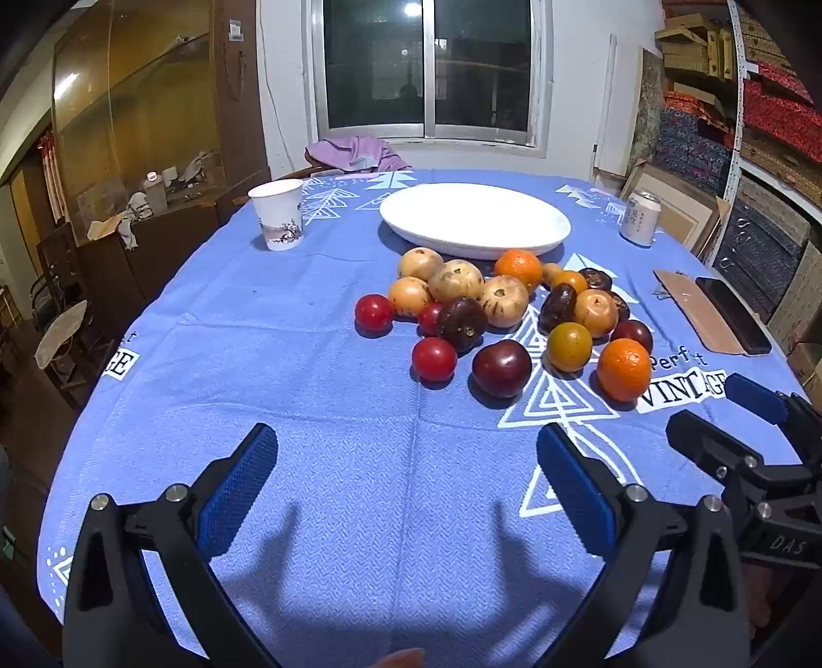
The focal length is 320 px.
> With the gripper opened to 1 centimetre, will the red tomato near (432, 355) fit between the fingers?
nope
> The red tomato near (432, 355) vs the white plate, which is nearer the lens? Tell me briefly.
The red tomato.
> Along the viewing direction, how far away is the tan round fruit near (503, 300)? Tell me briefly.
About 25 centimetres from the camera.
> Checking: how far is the paper cup from my camera right now? Tell me briefly.
Roughly 34 centimetres.
